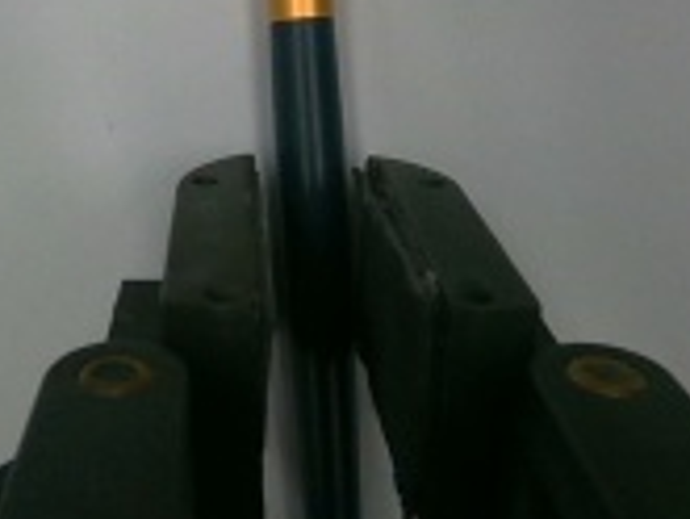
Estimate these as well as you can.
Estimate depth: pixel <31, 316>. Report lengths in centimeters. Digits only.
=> 11.1
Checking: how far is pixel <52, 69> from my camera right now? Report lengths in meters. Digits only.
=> 0.106
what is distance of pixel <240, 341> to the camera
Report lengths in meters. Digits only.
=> 0.072
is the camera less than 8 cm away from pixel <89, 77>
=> No.
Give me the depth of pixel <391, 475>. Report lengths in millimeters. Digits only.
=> 100
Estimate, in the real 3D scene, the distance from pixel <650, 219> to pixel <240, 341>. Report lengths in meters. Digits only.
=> 0.066
